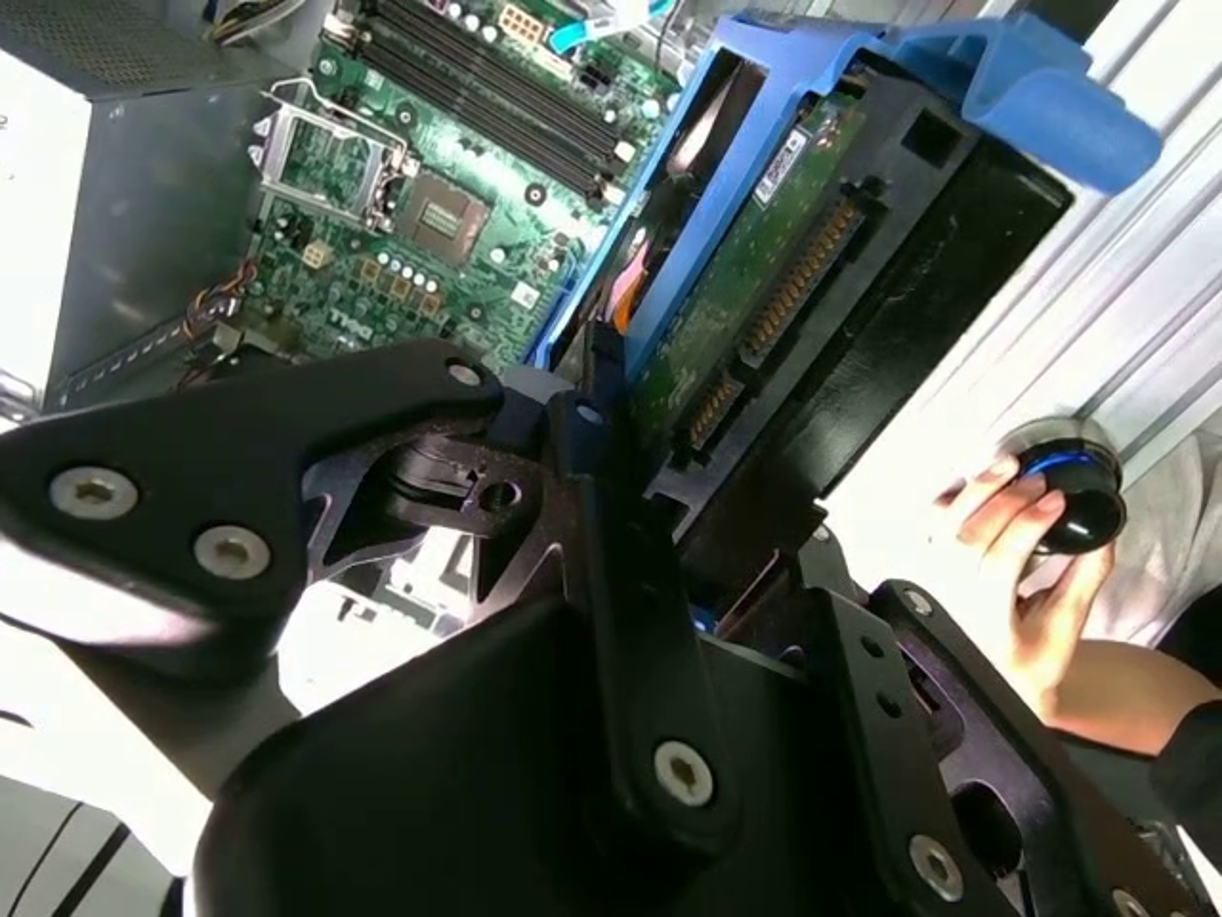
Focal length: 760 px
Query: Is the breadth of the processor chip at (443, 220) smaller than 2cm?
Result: No
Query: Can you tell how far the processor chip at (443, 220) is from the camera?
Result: Approx. 39.9cm
